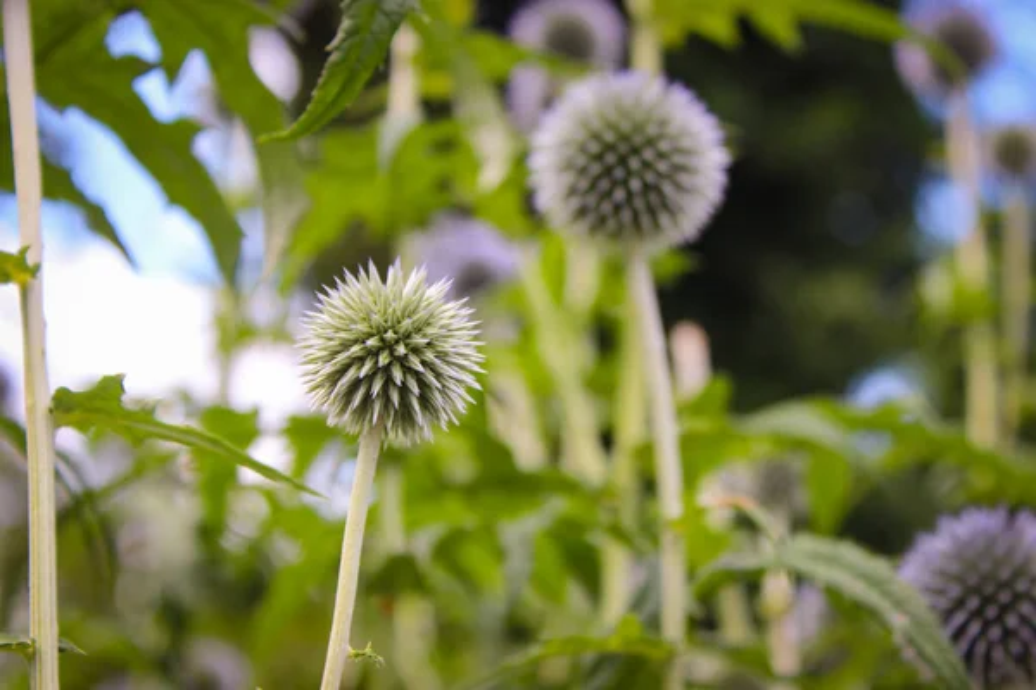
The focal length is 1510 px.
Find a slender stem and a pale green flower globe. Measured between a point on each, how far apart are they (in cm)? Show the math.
Slender stem: pixel (974, 280), depth ~ 53.3 cm
Pale green flower globe: pixel (629, 163), depth ~ 38.4 cm
Offset in the image plane ~ 13.5 cm
Depth offset = 53.3 - 38.4 = 14.9 cm
Straight-line distance = sqrt(offset in the image plane**2 + depth offset**2) = sqrt(13.5**2 + 14.9**2) = 20.1 cm
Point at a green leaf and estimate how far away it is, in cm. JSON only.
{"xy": [149, 426], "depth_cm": 26.5}
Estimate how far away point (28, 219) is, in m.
0.271
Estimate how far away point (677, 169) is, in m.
0.387
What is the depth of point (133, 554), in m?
0.513
